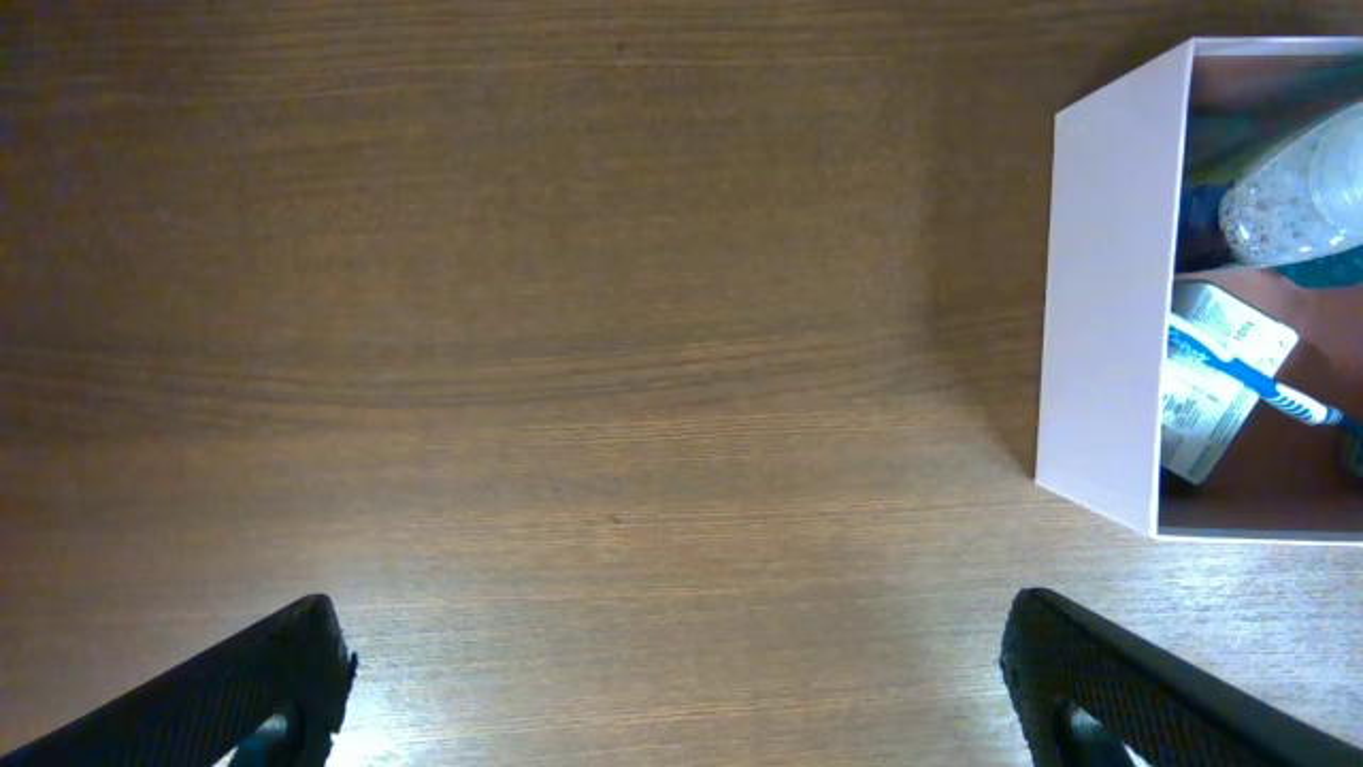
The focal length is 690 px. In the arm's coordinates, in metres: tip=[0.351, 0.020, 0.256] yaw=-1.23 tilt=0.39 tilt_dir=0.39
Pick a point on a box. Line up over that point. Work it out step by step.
Box: pixel (1281, 497)
Spot straight below the gripper: (694, 418)
Gap right in the picture ~ 0.298 m
Gap up in the picture ~ -0.034 m
Picture right, in the arm's axes = (cos(yaw), sin(yaw)) = (cos(-1.23), sin(-1.23)) = (0.334, -0.942)
Picture up, in the arm's axes = (-sin(yaw), cos(yaw)) = (0.942, 0.334)
Move = gap right * picture right + gap up * picture up = 0.298 * (0.334, -0.942) + (-0.034) * (0.942, 0.334) = (0.068, -0.292) m
New position = tip + move = (0.351, 0.020) + (0.068, -0.292) = (0.419, -0.272) m
Distance to move = sqrt(0.068**2 + (-0.292)**2) = 0.300 m
Lined up before moving (within 0.02 m)? 0.300 >= 0.02, so no
